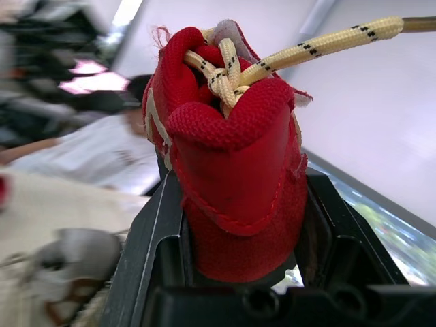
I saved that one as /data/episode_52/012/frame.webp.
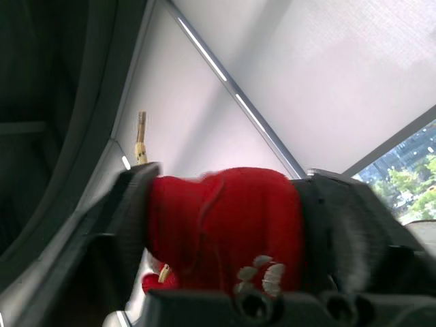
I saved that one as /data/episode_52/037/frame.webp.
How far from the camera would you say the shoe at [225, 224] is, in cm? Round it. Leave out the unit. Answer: 8
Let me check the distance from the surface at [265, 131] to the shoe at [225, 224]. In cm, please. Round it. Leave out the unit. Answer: 106
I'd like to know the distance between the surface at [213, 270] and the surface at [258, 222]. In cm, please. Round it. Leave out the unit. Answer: 2
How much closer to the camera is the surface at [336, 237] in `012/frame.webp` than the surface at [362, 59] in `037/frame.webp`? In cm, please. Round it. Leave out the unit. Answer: 75
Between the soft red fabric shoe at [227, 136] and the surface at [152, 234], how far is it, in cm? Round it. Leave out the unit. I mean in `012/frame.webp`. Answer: 3
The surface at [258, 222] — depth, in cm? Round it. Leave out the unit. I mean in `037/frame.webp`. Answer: 8
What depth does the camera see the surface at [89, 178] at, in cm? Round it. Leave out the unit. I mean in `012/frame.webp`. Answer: 89
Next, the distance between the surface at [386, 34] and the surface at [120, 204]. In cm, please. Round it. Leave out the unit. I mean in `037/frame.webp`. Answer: 93
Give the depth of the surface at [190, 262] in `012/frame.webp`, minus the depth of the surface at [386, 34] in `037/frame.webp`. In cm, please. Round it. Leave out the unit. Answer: -68
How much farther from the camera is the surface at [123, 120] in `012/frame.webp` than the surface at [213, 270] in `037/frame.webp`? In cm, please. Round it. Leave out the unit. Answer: 83
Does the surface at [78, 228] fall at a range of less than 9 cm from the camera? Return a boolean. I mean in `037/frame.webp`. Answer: True
